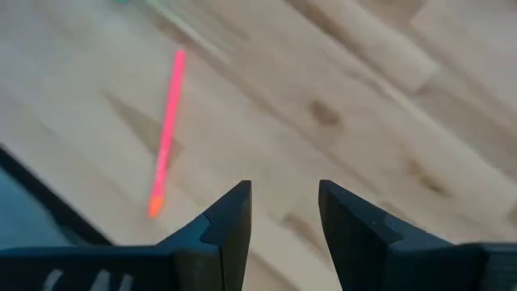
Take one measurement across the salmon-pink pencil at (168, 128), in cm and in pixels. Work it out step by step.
Real size ~ 18.1 cm
Edges: (154, 217), (181, 50)
Size in pixels = sqrt((181 - 154)**2 + (217 - 50)**2) = 169 px
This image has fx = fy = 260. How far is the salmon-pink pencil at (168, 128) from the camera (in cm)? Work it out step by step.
Depth = focal length * real size / size in pixels = 260 * 18.1 / 169 = 27.8 cm
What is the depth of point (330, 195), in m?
0.09
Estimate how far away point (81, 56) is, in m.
0.28
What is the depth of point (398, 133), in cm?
26.2
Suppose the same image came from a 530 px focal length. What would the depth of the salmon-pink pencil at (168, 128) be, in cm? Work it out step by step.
Depth = focal length * real size / size in pixels = 530 * 18.1 / 169 = 56.8 cm
